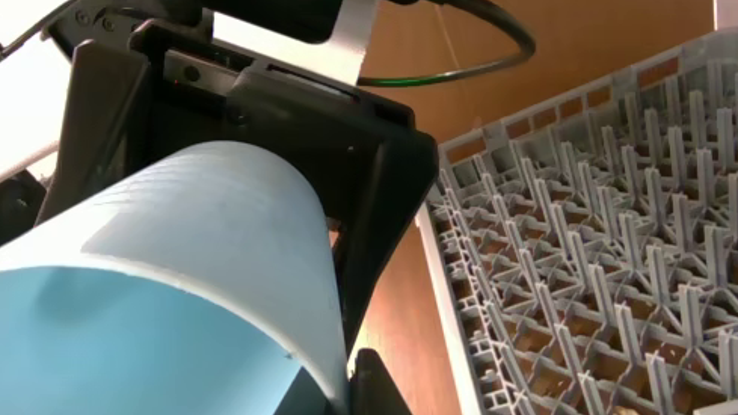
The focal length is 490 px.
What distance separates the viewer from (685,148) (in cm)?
64.0

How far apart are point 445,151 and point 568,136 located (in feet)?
0.583

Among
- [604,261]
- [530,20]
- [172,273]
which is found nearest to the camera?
[172,273]

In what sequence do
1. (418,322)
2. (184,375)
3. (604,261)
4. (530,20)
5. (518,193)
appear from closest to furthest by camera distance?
1. (184,375)
2. (604,261)
3. (418,322)
4. (518,193)
5. (530,20)

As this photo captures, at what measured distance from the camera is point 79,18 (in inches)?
8.58

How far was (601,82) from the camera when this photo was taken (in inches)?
27.84

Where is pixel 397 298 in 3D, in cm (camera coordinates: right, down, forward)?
(3.9, 12.6, 69.3)

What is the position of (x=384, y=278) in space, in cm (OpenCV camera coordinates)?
(2.1, 10.5, 73.5)

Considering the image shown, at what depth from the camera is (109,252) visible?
6.5 centimetres

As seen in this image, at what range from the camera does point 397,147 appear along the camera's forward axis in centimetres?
15.2

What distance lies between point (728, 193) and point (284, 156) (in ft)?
1.914

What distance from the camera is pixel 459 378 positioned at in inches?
20.63

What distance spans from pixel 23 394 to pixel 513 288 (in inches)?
21.92

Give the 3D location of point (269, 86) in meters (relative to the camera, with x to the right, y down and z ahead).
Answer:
(-0.031, -0.038, 0.150)

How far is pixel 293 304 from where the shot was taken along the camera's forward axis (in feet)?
0.265

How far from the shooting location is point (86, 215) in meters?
0.078

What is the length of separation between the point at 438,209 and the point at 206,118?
0.623m

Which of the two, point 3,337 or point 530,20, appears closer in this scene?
point 3,337

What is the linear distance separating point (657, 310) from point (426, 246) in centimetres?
29.1

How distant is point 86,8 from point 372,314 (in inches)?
21.54

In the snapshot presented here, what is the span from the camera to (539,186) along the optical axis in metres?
0.686

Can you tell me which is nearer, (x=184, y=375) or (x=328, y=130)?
(x=184, y=375)
